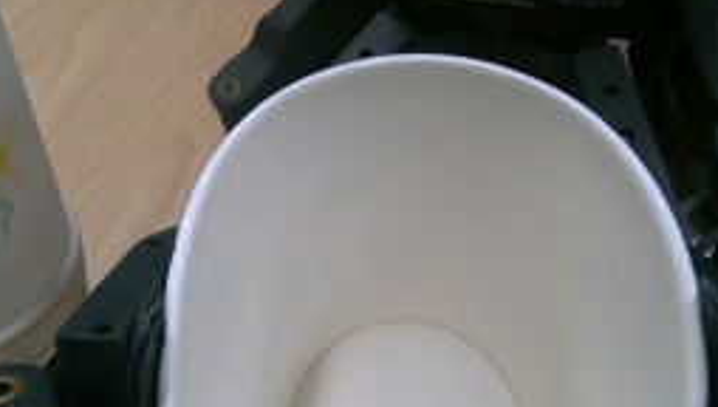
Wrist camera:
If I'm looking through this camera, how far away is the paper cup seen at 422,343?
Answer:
11.9 centimeters.
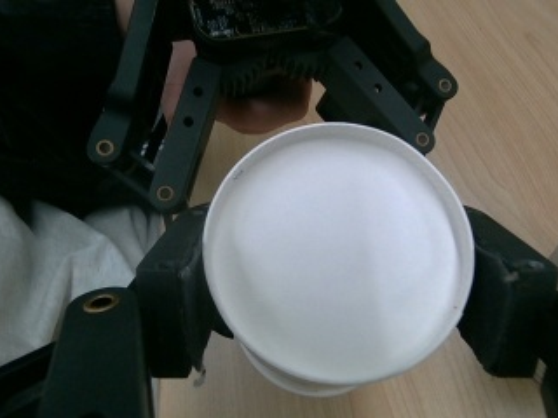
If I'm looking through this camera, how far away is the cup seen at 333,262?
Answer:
7.9 centimeters.
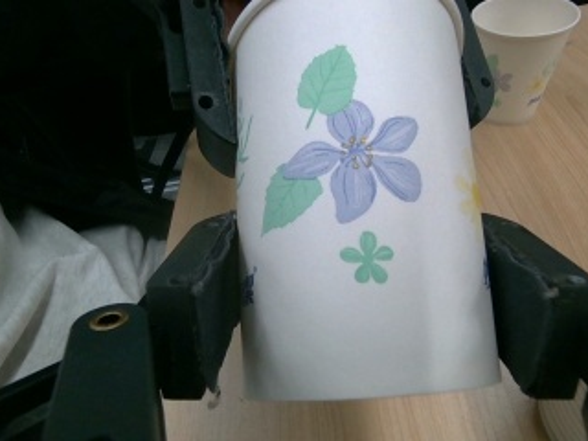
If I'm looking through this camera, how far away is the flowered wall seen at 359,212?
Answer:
7.2 centimeters.
